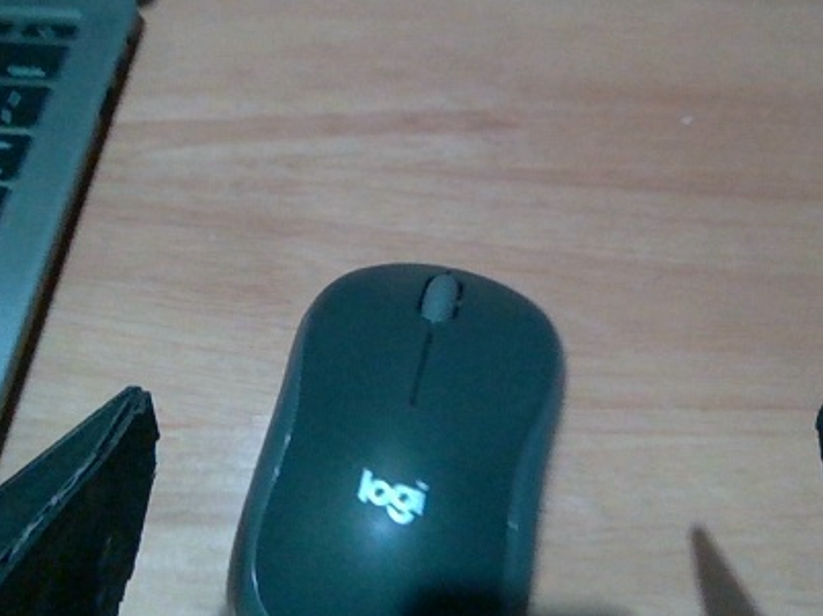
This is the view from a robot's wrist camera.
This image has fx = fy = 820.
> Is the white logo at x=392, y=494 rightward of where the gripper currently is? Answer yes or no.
No.
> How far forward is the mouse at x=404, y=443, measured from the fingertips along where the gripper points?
About 33 millimetres.
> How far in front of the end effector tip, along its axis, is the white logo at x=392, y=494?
About 24 millimetres.
